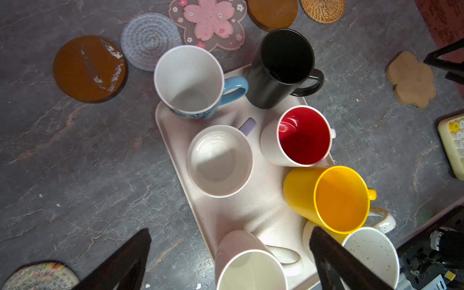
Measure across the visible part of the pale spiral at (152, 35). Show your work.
Actual size ≈ 10.8 cm
Edge pixels: (126, 59), (171, 19)
Size in pixels = √((171 − 126)² + (59 − 19)²) = 60 px
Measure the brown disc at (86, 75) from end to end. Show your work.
Actual size ≈ 10.9 cm
Edge pixels: (75, 99), (105, 39)
Size in pixels = √((105 − 75)² + (99 − 39)²) = 67 px
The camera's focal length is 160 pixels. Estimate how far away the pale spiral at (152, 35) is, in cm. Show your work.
Depth = focal length × actual size ÷ size in pixels = 160 × 10.8 ÷ 60 = 28.8 cm
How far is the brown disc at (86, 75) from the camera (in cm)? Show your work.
Depth = focal length × actual size ÷ size in pixels = 160 × 10.9 ÷ 67 = 26.0 cm
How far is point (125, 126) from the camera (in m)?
0.28
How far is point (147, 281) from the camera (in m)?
0.26
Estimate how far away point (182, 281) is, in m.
0.26
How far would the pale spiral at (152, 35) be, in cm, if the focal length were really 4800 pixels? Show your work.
Depth = focal length × actual size ÷ size in pixels = 4800 × 10.8 ÷ 60 = 864.0 cm
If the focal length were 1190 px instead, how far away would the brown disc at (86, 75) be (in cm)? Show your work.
Depth = focal length × actual size ÷ size in pixels = 1190 × 10.9 ÷ 67 = 193.6 cm
